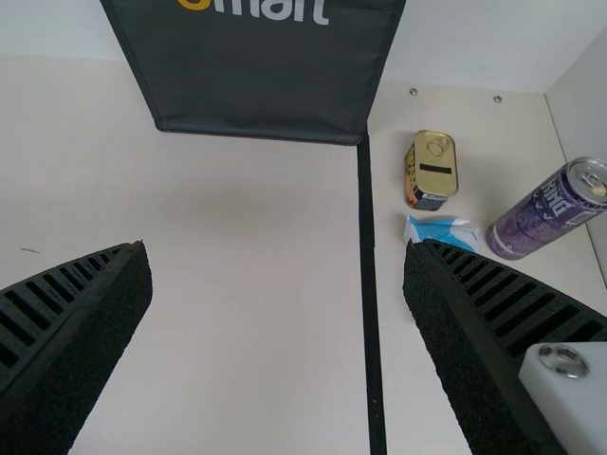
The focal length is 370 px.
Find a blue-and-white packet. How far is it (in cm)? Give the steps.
Position in the image: (446, 231)
Edge pixels: (405, 226), (480, 236)
Apparent size = √((480 − 405)² + (236 − 226)²) = 76 px
Real size ≈ 8.7 cm
Depth = focal length × real size ÷ apparent size = 370 × 8.7 ÷ 76 = 42.4 cm
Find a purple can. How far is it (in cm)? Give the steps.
Position in the image: (548, 211)
Edge pixels: (536, 187), (564, 234)
Apparent size = √((564 − 536)² + (234 − 187)²) = 55 px
Real size ≈ 5.8 cm
Depth = focal length × real size ÷ apparent size = 370 × 5.8 ÷ 55 = 39.0 cm
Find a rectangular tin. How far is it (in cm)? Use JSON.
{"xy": [434, 170], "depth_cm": 47.3}
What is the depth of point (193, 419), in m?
0.377
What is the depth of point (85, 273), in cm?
9.4
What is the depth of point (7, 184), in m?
0.474
